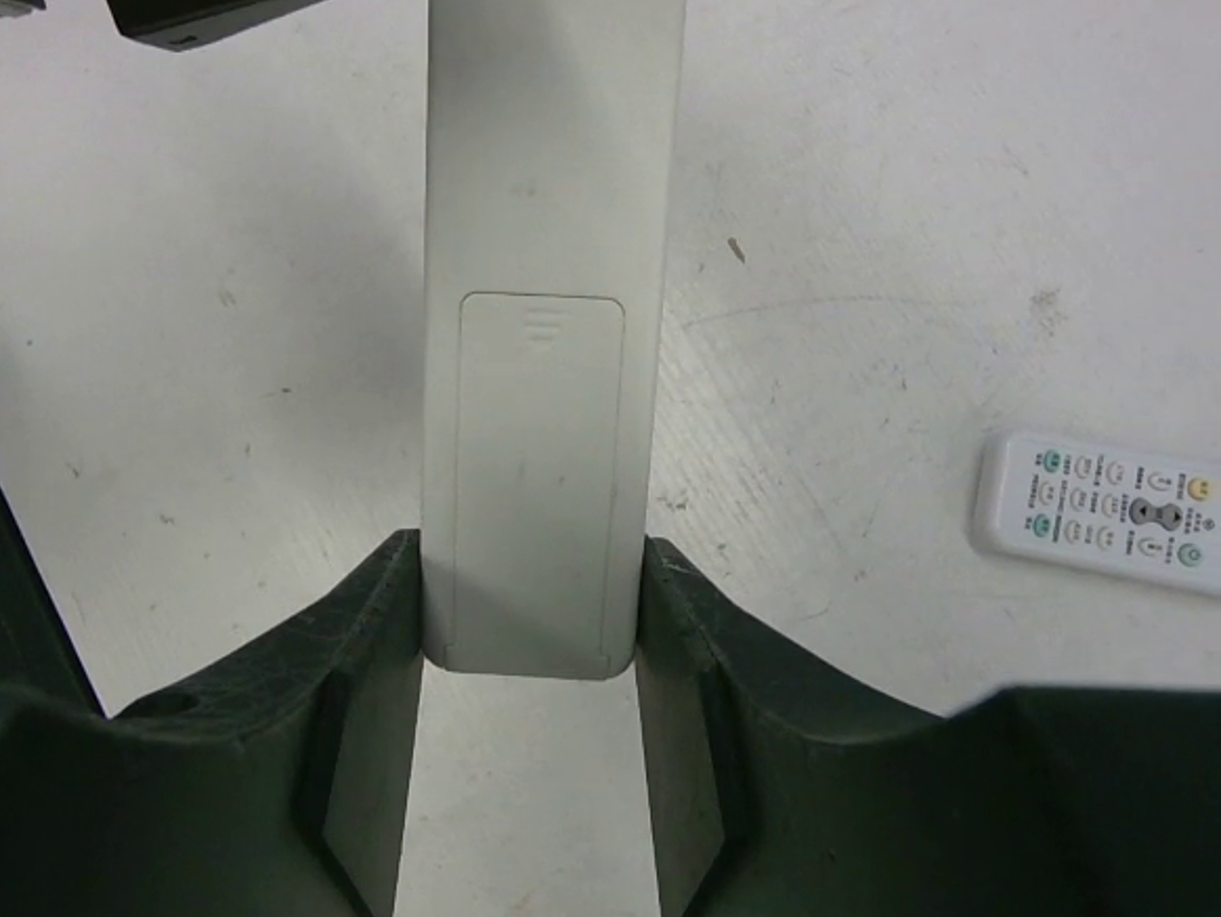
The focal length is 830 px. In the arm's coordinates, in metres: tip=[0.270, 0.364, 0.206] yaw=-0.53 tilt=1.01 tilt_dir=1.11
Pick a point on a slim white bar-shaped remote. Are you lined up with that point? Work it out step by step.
Slim white bar-shaped remote: pixel (552, 45)
Where the gripper would land if it went straight down: (529, 556)
Gap right in the image: about 0.008 m
Gap up in the image: about 0.069 m
Image right, in the arm's axes = (cos(yaw), sin(yaw)) = (cos(-0.53), sin(-0.53)) = (0.863, -0.506)
Image up, in the arm's axes = (-sin(yaw), cos(yaw)) = (0.506, 0.863)
Move = gap right * image right + gap up * image up = 0.008 * (0.863, -0.506) + 0.069 * (0.506, 0.863) = (0.042, 0.055) m
Goal = tip + move = (0.270, 0.364) + (0.042, 0.055) = (0.312, 0.419) m
Length of the move = sqrt(0.042^2 + 0.055^2) = 0.069 m
Lined up (within 0.02 m)? 0.069 >= 0.02, so no
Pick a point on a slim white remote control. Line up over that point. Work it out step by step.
Slim white remote control: pixel (1068, 502)
Where the gripper would land if it went straight down: (529, 556)
Gap right in the image: about 0.184 m
Gap up in the image: about 0.023 m
Image right, in the arm's axes = (cos(yaw), sin(yaw)) = (cos(-0.53), sin(-0.53)) = (0.863, -0.506)
Image up, in the arm's axes = (-sin(yaw), cos(yaw)) = (0.506, 0.863)
Move = gap right * image right + gap up * image up = 0.184 * (0.863, -0.506) + 0.023 * (0.506, 0.863) = (0.170, -0.073) m
Goal = tip + move = (0.270, 0.364) + (0.170, -0.073) = (0.440, 0.291) m
Length of the move = sqrt(0.170^2 + (-0.073)^2) = 0.185 m
Already lined up (within 0.02 m)? 0.185 >= 0.02, so no
